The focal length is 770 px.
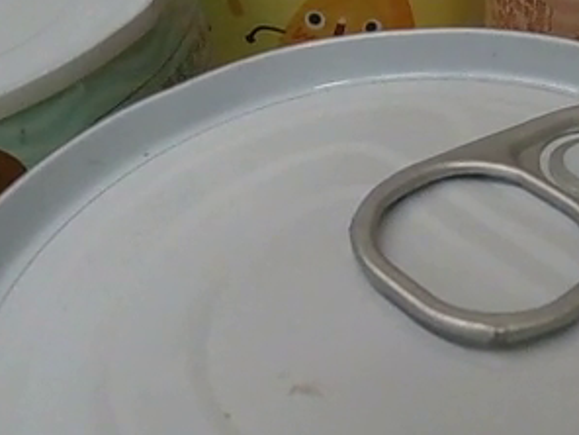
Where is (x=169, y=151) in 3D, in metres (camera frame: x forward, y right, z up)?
(0.079, -0.012, 0.006)

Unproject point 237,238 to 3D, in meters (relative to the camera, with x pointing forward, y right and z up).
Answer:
(0.068, -0.004, -0.002)

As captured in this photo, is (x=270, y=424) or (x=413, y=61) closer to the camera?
(x=270, y=424)

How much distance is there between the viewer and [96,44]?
9.0 cm

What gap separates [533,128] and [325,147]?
0.020 m

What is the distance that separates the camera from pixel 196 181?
74mm

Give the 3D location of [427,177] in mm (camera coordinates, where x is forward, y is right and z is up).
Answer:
(67, 12, 4)

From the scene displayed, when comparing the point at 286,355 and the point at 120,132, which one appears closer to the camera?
the point at 286,355

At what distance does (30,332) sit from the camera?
0.065 meters

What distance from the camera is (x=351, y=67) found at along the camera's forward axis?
8.2cm

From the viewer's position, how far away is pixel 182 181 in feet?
0.246

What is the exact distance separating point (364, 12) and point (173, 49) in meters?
0.049

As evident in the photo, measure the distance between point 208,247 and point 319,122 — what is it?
1.9 cm

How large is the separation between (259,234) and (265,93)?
0.83 inches

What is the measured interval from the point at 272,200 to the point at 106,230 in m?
0.015

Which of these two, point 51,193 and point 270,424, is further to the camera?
point 51,193

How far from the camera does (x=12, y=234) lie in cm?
7.3

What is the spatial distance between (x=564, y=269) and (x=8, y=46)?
7.0 cm

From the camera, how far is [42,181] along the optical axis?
76 millimetres

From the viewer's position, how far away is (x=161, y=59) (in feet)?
0.326

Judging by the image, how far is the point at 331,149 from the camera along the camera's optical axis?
74mm
